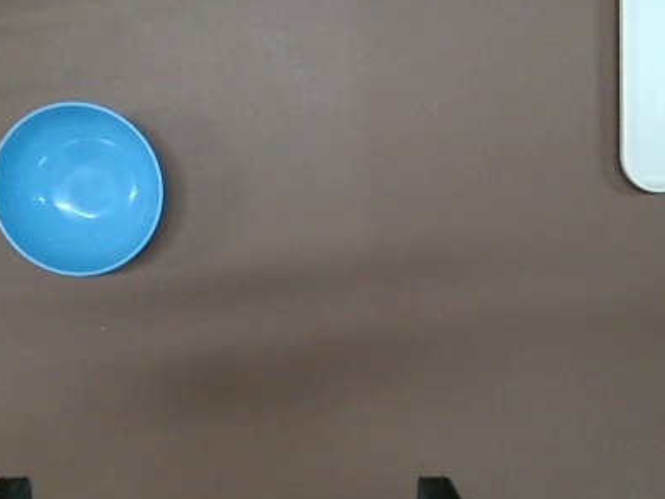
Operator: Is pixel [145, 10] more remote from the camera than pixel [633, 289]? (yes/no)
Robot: no
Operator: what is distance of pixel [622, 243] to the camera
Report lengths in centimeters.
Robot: Estimated at 59.4 centimetres.
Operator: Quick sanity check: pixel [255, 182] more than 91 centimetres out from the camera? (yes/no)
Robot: no
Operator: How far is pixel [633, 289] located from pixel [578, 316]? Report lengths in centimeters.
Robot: About 5.4 centimetres.
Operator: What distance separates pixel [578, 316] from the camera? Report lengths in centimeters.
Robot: Somewhere near 60.0 centimetres.
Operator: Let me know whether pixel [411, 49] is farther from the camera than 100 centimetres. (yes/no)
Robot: no
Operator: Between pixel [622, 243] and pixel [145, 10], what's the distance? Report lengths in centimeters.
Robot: It's about 45.3 centimetres.
